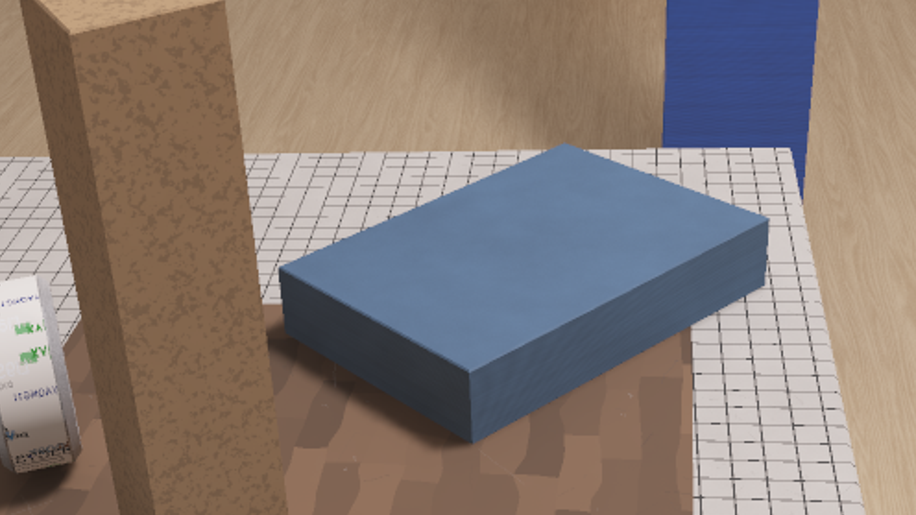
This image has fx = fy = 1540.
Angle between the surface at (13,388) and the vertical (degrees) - 23°
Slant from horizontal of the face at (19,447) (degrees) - 73°
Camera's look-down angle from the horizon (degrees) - 28°
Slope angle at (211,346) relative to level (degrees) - 90°
